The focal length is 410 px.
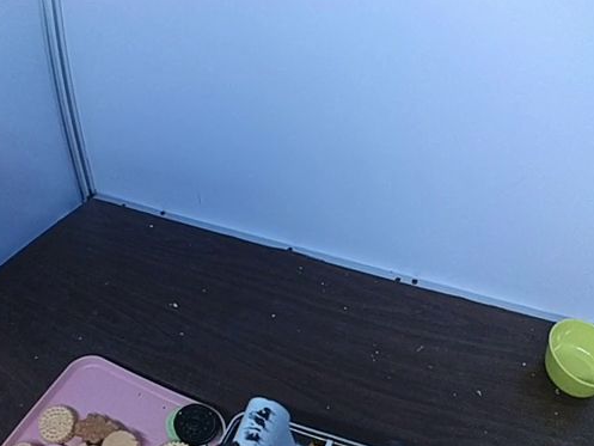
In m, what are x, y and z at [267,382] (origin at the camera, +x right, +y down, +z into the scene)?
(-0.035, 0.181, 0.438)

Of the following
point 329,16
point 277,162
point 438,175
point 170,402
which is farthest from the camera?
point 277,162

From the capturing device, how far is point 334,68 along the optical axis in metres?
0.500

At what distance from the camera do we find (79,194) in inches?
31.99

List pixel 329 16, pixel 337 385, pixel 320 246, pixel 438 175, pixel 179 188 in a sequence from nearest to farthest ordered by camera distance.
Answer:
pixel 337 385 → pixel 329 16 → pixel 438 175 → pixel 320 246 → pixel 179 188

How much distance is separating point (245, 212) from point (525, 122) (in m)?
0.452

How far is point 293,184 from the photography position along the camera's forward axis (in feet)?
2.012

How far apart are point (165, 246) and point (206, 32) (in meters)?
0.345

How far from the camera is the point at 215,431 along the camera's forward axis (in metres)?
0.361

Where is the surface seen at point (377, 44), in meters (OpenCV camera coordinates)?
(0.098, -0.220, 0.462)

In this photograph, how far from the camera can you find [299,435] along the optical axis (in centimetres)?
34.3

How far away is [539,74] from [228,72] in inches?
16.43

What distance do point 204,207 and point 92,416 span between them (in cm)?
41.9

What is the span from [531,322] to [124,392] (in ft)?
1.813

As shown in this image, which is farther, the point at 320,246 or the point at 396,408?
the point at 320,246

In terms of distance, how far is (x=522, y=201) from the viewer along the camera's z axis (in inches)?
18.93

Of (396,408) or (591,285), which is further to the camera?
(591,285)

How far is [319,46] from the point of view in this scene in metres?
0.492

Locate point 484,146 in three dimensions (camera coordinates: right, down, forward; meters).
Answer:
(0.236, -0.099, 0.469)

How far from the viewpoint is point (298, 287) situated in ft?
1.886

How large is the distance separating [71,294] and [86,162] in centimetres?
35.4

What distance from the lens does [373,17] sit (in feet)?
1.463

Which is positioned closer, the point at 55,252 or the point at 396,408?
the point at 396,408
